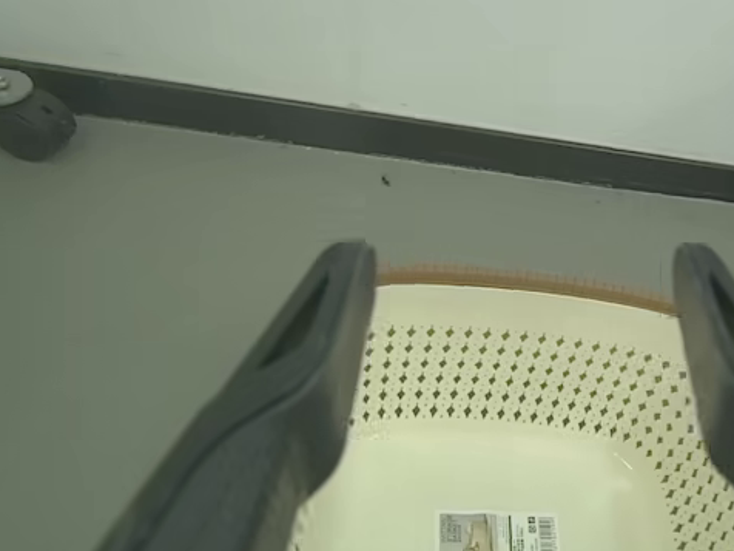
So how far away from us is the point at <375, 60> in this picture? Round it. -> 66 cm
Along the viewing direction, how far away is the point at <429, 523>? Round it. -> 50 cm
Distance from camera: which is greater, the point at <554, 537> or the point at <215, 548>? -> the point at <554, 537>
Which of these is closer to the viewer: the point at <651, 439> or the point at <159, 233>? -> the point at <651, 439>
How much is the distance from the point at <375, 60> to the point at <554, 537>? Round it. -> 42 cm
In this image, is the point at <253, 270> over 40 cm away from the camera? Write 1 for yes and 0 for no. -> 1
